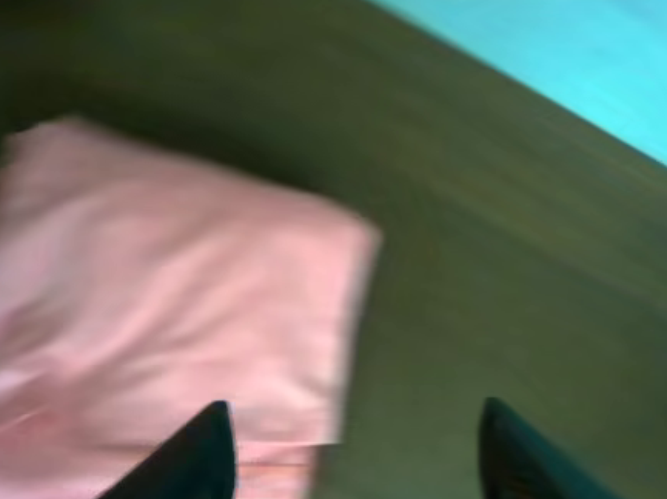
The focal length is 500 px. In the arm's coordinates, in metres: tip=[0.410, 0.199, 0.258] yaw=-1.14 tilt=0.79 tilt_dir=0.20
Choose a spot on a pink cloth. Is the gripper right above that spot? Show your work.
Pink cloth: at (154, 293)
Going straight down, the gripper lands at: (276, 412)
Offset right in the image ≈ -0.072 m
Offset up in the image ≈ 0.063 m
Image right, in the arm's axes = (cos(yaw), sin(yaw)) = (cos(-1.14), sin(-1.14)) = (0.418, -0.909)
Image up, in the arm's axes = (-sin(yaw), cos(yaw)) = (0.909, 0.418)
Move = offset right × image right + offset up × image up = -0.072 × (0.418, -0.909) + 0.063 × (0.909, 0.418) = (0.027, 0.092) m
New position = tip + move = (0.410, 0.199) + (0.027, 0.092) = (0.437, 0.291) m
Distance to move = √(0.027² + 0.092²) = 0.096 m
Lined up (within 0.02 m)? 0.096 ≥ 0.02, so no
